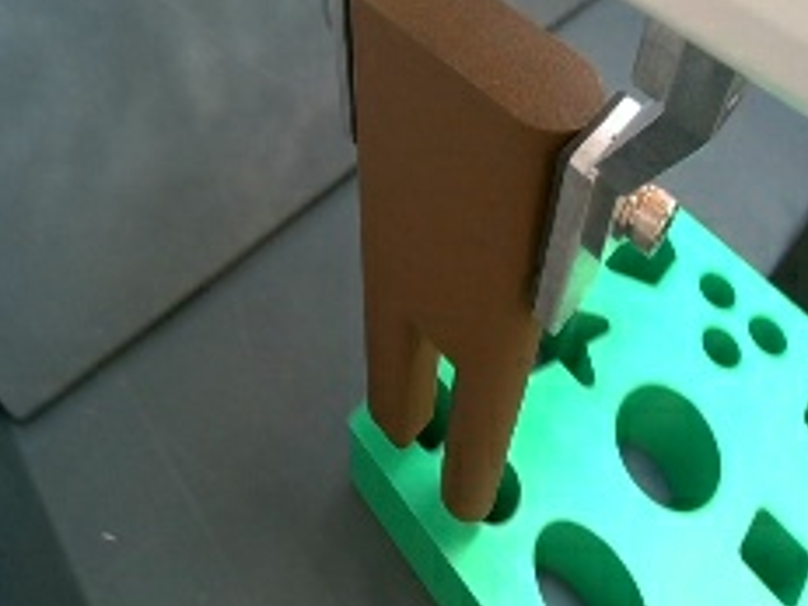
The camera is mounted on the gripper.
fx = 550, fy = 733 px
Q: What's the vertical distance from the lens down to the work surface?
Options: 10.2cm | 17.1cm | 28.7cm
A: 28.7cm
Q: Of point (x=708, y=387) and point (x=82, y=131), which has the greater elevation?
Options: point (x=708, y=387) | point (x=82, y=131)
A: point (x=82, y=131)
